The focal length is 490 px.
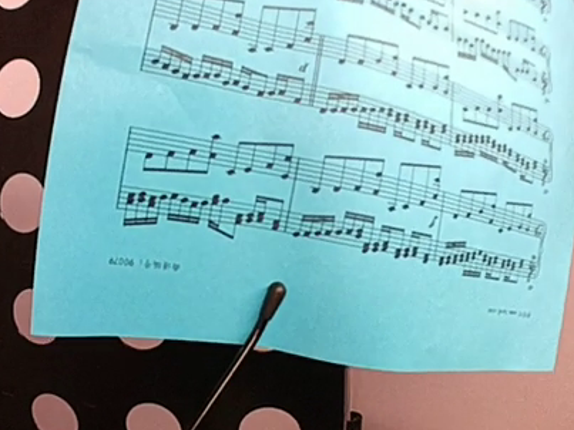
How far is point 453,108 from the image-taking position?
0.161m

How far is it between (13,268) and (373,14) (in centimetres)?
15.6

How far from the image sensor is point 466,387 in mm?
816

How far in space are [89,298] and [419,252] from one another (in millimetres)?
104

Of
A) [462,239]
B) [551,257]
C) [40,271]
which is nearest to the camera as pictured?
[40,271]

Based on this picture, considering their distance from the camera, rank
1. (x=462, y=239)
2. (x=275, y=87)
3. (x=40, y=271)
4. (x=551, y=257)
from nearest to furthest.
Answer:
1. (x=40, y=271)
2. (x=275, y=87)
3. (x=462, y=239)
4. (x=551, y=257)

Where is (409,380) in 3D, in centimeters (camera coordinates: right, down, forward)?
(25.1, 32.8, 91.6)

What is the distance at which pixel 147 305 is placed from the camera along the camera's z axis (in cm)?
13.7

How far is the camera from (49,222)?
0.394ft

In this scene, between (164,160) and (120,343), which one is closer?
(164,160)

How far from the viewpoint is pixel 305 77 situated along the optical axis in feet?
0.475

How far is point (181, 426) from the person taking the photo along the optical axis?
16.0 cm

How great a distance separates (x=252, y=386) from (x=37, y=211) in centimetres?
9.7

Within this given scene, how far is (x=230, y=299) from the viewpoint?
0.482 ft

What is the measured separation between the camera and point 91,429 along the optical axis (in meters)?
0.163

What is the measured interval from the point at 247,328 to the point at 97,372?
2.40 inches

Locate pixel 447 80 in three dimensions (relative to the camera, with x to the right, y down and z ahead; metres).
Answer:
(0.057, -0.047, 0.161)

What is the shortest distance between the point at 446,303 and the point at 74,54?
5.65 inches

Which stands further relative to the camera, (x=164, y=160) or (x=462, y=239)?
(x=462, y=239)

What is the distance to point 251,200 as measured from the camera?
146 mm

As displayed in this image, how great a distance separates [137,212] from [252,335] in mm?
52

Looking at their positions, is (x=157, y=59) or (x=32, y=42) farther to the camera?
(x=32, y=42)

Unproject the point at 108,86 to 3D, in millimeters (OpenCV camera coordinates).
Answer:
(-48, -36, 124)
